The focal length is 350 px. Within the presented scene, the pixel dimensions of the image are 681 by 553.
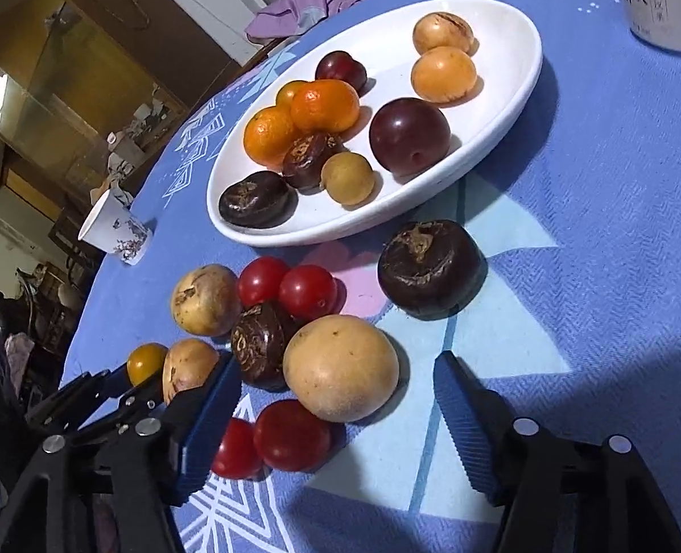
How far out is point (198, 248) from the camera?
0.289m

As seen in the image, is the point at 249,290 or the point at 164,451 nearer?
the point at 164,451

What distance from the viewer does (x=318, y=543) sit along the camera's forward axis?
0.368 ft

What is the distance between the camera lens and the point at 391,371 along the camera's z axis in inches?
4.70

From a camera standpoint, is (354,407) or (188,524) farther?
(188,524)

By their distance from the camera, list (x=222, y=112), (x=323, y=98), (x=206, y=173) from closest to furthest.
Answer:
(x=323, y=98), (x=206, y=173), (x=222, y=112)

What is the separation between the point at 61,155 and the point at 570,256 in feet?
7.000

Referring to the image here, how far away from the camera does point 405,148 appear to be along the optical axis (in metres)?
0.148

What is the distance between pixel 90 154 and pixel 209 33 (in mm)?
939

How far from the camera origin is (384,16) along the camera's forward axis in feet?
0.828

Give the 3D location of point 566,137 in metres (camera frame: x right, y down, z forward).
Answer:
(0.111, -0.067, 0.136)

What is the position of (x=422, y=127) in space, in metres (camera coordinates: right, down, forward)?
(0.036, -0.066, 0.143)

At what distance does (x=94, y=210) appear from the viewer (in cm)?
36.4

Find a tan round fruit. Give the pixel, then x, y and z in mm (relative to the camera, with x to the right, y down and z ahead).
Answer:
[341, 368], at (0, 31, 115)

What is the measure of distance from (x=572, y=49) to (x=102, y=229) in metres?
0.477

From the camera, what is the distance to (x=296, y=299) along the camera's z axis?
15.8 cm

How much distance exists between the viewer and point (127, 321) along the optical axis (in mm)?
316

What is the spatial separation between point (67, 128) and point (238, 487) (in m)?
1.976
